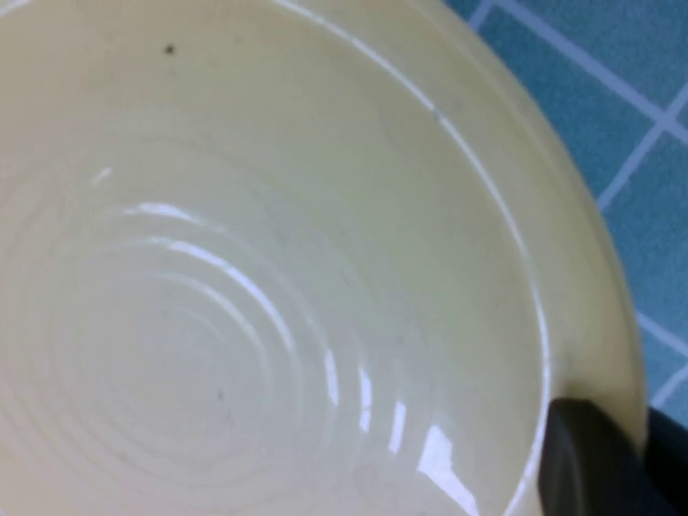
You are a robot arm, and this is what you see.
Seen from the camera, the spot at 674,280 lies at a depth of 18.6 cm.
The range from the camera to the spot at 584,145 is 17.5 cm.
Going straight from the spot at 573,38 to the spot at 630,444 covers 11.2 cm.
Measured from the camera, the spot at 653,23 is 16.5 cm away.
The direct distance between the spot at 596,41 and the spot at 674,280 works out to 7.1 cm.
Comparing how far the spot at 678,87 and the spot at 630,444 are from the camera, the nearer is the spot at 630,444.
